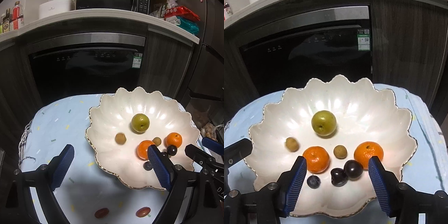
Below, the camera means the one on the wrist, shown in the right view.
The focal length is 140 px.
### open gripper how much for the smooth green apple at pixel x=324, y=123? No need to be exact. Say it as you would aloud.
five centimetres

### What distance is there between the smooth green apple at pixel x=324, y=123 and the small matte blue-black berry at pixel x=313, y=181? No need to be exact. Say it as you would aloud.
ten centimetres

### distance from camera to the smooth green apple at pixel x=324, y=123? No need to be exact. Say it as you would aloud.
twenty-five centimetres

